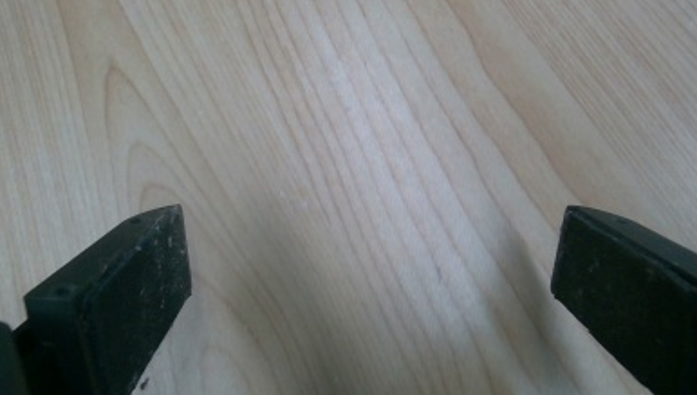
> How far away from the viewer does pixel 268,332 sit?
10.6 centimeters.
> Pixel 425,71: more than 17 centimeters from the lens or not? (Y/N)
N.
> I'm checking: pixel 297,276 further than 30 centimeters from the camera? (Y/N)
N.
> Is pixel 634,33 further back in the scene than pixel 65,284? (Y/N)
Y.
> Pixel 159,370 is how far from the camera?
10.4 centimeters.
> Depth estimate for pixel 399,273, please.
11.0 centimeters.
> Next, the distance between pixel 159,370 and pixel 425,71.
11.8 centimeters.
